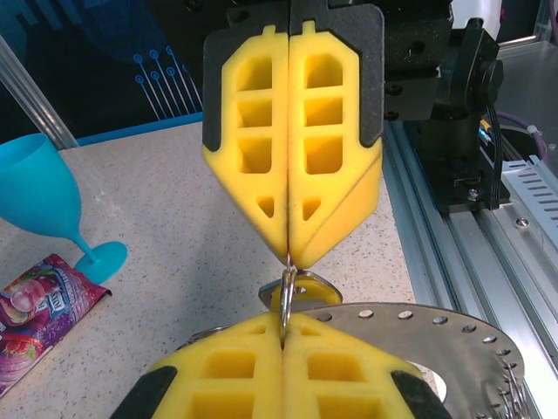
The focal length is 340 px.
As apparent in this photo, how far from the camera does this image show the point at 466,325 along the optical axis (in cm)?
11.6

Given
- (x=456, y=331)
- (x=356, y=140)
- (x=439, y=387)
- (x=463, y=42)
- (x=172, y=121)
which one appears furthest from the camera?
(x=172, y=121)

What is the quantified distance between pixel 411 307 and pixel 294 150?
0.216 feet

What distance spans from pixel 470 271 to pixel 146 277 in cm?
33.8

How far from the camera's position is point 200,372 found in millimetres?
64

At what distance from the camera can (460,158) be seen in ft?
1.255

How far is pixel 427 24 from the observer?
0.115m

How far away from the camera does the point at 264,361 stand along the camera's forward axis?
67 mm

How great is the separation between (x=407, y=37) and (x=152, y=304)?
0.344 m

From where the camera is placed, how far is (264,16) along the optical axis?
10.3cm

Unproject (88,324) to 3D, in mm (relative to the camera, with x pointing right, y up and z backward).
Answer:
(-205, -124, -361)

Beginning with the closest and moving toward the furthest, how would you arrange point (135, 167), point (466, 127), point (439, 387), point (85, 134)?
1. point (439, 387)
2. point (466, 127)
3. point (135, 167)
4. point (85, 134)

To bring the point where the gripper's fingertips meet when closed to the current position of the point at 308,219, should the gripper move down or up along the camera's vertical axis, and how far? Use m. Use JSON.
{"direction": "up", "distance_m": 0.031}

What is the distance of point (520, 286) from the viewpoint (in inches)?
10.91

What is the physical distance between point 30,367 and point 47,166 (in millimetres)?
197

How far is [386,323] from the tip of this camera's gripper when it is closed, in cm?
4.2

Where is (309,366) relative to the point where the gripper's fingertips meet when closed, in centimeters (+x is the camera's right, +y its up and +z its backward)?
(0.5, 0.2, 2.4)

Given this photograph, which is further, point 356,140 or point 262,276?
point 262,276

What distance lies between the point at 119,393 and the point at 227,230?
0.199 m

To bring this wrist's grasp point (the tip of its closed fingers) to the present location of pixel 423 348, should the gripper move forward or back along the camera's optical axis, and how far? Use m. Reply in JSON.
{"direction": "forward", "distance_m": 0.032}

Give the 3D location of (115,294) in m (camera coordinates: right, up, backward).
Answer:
(-0.186, -0.098, -0.385)

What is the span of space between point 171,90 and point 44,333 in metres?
0.540

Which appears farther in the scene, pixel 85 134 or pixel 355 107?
pixel 85 134

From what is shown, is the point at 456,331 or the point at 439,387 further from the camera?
the point at 439,387

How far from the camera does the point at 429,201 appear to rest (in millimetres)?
373

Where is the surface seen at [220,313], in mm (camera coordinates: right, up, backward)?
(-57, -102, -331)

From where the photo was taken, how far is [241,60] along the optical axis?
0.098 m
